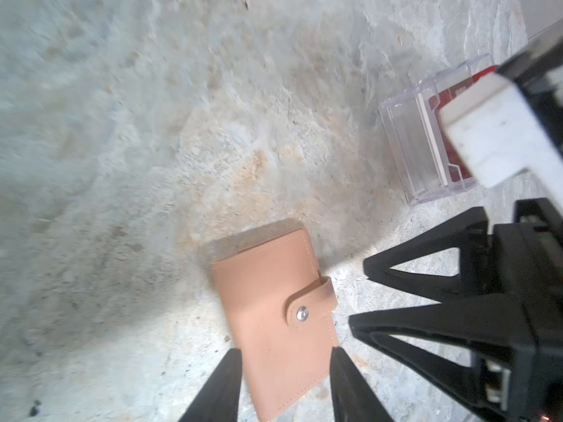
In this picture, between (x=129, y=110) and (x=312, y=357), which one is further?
(x=312, y=357)

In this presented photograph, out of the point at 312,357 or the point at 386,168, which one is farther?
the point at 386,168

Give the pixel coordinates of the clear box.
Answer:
[409,146]

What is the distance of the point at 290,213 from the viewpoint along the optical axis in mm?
184

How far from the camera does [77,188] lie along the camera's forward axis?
13.1cm

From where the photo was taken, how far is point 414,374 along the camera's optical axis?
0.740 feet

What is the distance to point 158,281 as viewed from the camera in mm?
142

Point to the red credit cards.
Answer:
(450, 97)

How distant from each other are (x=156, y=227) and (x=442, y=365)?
0.185 m

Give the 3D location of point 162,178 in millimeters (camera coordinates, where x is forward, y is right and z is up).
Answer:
(149, -74, 19)

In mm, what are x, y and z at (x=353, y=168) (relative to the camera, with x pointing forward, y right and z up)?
(216, 66, 35)

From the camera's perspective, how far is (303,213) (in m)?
0.188

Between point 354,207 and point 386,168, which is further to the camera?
point 386,168

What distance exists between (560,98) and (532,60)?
0.016 meters

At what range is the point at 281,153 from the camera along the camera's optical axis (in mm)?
185

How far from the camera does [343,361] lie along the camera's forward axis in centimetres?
8.0

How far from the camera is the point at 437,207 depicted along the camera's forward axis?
264 millimetres

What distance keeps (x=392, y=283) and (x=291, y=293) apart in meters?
0.070

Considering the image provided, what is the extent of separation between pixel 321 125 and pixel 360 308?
0.154 m
